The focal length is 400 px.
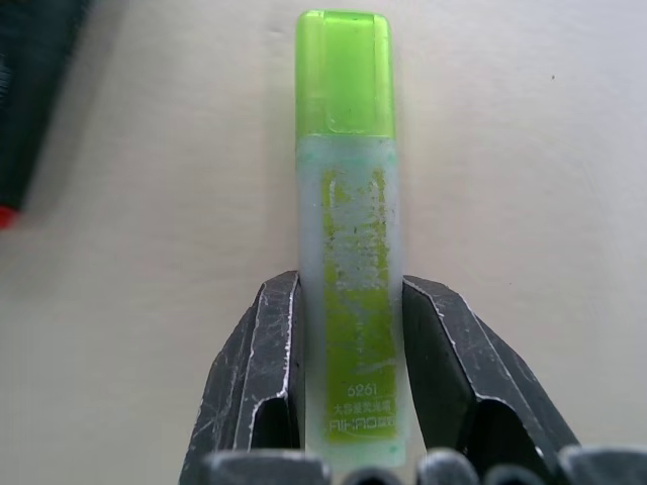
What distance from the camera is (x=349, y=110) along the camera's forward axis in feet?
0.30

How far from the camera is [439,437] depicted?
6.8cm

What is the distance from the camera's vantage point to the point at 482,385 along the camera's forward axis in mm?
61

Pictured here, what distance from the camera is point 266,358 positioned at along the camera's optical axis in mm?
65

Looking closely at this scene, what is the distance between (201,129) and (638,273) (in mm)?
142

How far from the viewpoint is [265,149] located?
109 millimetres

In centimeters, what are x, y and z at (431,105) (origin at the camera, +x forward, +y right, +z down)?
(11.7, 3.3, -4.0)

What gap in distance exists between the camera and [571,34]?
0.13 meters

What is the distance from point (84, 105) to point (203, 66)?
0.03 metres

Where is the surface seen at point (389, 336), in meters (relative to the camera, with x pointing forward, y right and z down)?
(0.091, 0.016, 0.022)

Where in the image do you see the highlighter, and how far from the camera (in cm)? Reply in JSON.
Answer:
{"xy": [346, 231], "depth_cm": 9.1}

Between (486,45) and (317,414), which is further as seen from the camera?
(486,45)

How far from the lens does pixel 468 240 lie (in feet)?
0.38

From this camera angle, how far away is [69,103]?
3.88 inches
